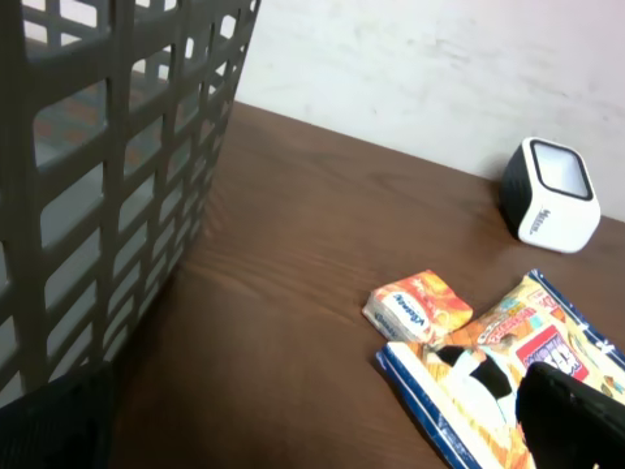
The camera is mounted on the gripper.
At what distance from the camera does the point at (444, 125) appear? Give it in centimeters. 58.2 centimeters
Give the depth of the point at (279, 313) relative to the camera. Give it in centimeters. 31.8 centimeters
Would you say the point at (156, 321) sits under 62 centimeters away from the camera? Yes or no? yes
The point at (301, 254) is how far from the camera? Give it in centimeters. 37.7 centimeters
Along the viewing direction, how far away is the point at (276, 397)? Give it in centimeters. 26.5 centimeters
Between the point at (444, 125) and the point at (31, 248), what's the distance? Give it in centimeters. 56.7 centimeters
